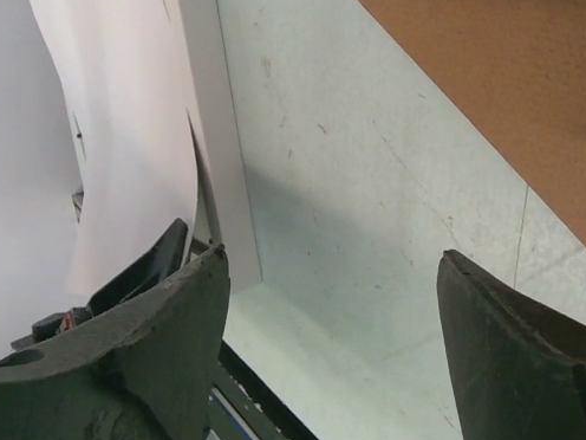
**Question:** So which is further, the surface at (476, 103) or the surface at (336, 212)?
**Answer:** the surface at (336, 212)

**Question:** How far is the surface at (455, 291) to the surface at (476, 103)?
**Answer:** about 92 mm

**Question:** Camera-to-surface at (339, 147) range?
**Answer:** about 261 mm

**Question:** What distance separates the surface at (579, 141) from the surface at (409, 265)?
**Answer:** about 106 mm

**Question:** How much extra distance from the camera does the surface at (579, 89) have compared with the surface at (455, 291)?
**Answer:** about 29 mm

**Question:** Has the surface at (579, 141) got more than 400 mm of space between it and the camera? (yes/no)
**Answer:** no

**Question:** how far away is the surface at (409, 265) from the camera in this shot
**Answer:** about 246 mm

